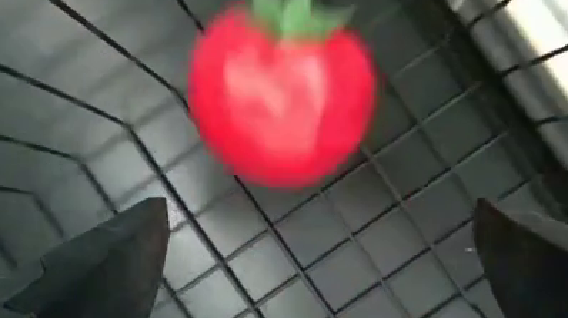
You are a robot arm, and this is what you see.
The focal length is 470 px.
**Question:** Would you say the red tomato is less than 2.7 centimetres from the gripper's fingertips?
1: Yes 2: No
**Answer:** 2

